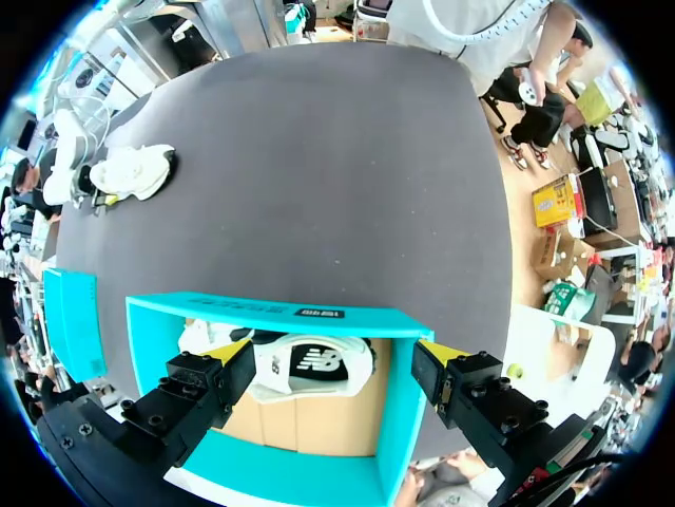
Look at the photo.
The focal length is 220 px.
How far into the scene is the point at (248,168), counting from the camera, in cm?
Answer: 34.9 cm
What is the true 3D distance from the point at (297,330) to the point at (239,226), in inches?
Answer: 9.0 in
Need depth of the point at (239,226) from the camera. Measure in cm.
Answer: 34.0 cm
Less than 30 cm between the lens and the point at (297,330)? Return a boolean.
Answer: true
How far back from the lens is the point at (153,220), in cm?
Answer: 35.0 cm
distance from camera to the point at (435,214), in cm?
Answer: 33.1 cm
